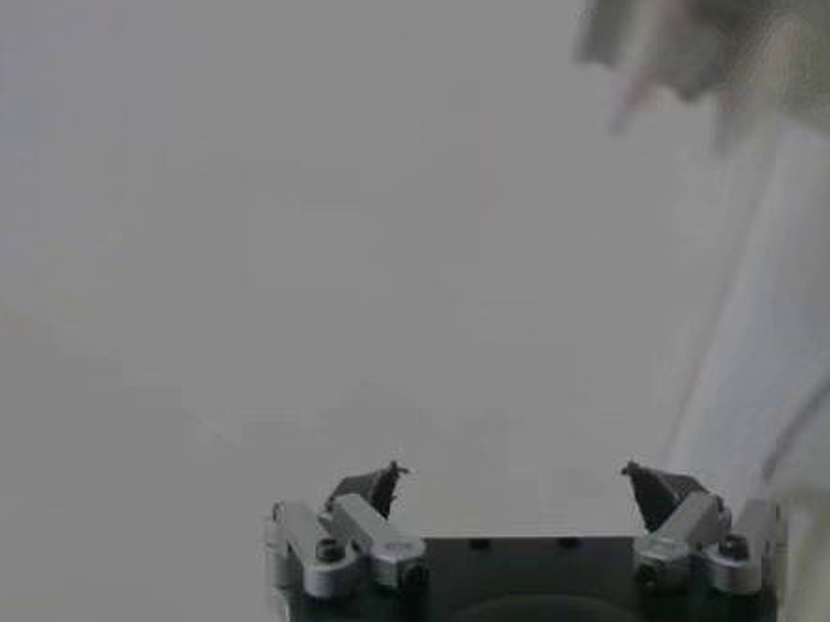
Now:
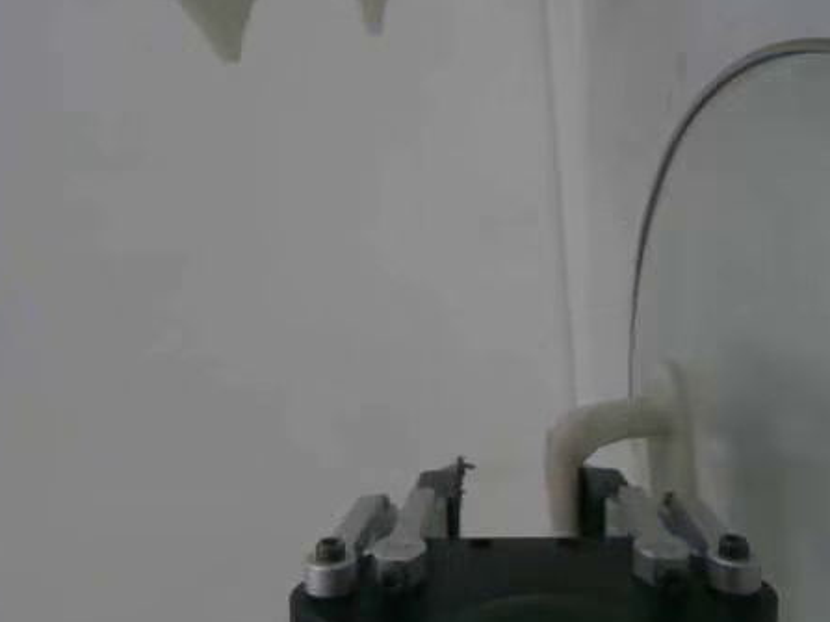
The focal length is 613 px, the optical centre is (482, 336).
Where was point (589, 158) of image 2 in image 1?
[775, 269]
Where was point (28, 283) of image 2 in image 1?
[283, 182]
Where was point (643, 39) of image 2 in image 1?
out of view
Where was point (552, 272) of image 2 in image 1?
[690, 338]
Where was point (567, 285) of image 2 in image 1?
[699, 354]
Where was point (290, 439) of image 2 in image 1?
[428, 384]
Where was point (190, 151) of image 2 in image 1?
[447, 129]
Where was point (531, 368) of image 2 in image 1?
[641, 409]
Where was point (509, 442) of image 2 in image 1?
[598, 460]
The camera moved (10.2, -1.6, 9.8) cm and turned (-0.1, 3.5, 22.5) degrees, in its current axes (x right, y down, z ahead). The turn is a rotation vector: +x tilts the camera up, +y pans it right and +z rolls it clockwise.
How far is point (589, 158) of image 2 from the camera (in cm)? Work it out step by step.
In image 1: (775, 269)
Lens distortion: small
Without the rotation = (775, 269) rotated by (0.1, -3.5, -22.5) degrees = (685, 172)
Disparity in x = 685 - 589 = 96 px
Pixels from centre = 685 - 482 = 203 px
Depth = (focal length * move right - pixels from centre * move ahead) / disparity = (613 * 10.2 - 203 * 9.8) / 96 = (6252.6 - 1989.4) / 96 = 4263.2 / 96 = 44.4 cm
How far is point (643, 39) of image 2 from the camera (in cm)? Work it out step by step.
In image 1: out of view, so can't triangulate
Estimated depth: about 30.0 cm
